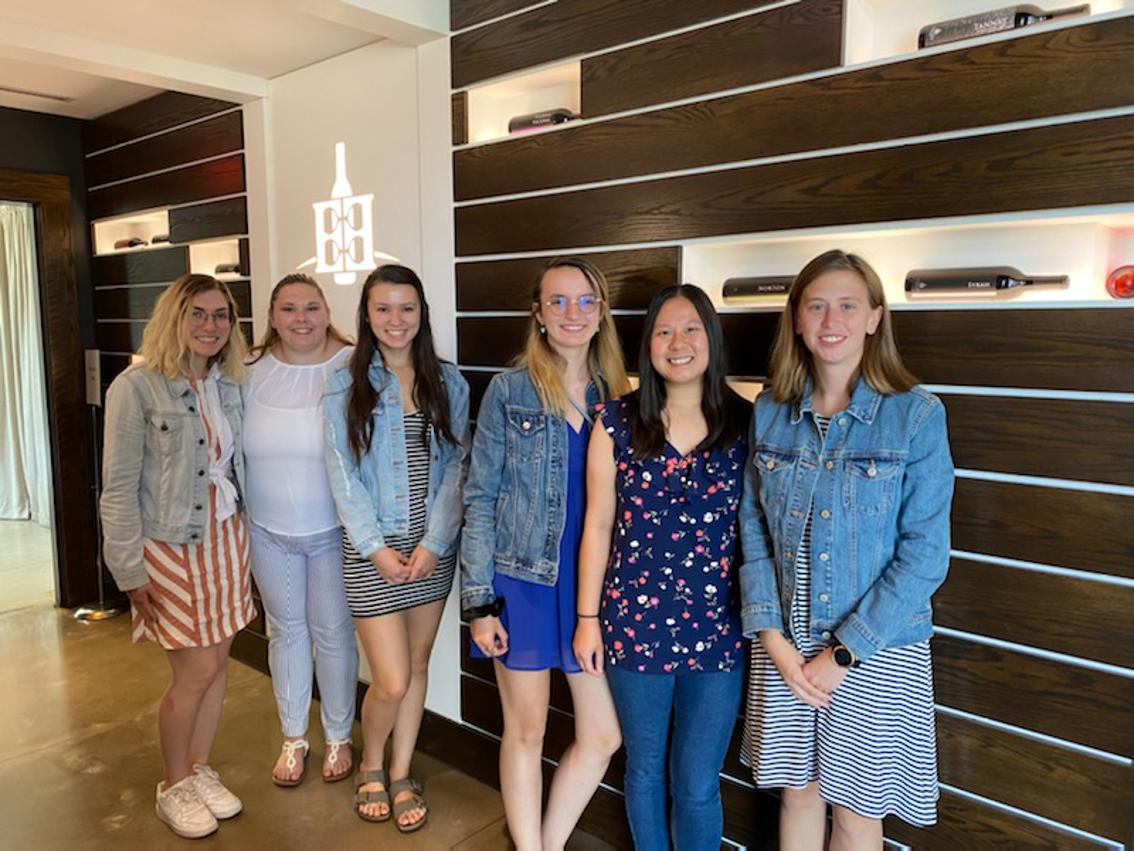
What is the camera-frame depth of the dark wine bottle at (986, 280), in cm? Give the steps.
Opposite edges: (904, 284), (1069, 277)
Physical size across the view ≈ 34.9 cm
Size in pixels = √((1069 − 904)² + (284 − 277)²) = 165 px
Focal length ≈ 830 px
Distance = focal length × physical size ÷ size in pixels = 830 × 34.9 ÷ 165 = 175.6 cm
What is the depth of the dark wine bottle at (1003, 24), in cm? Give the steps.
Opposite edges: (916, 40), (1088, 4)
Physical size across the view ≈ 35.5 cm
Size in pixels = √((1088 − 916)² + (40 − 4)²) = 176 px
Distance = focal length × physical size ÷ size in pixels = 830 × 35.5 ÷ 176 = 167.4 cm
